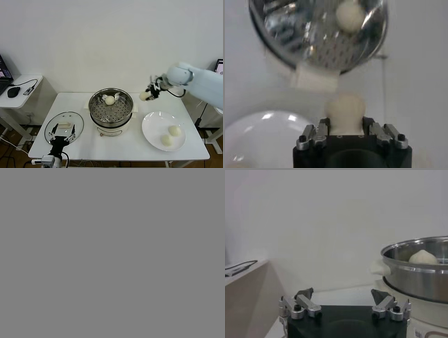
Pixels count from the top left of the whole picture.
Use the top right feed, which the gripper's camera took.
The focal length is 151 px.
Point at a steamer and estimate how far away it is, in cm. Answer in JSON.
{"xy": [318, 34], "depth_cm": 35.2}
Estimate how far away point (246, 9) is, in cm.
43.2
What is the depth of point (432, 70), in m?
0.422
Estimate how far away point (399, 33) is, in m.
0.545
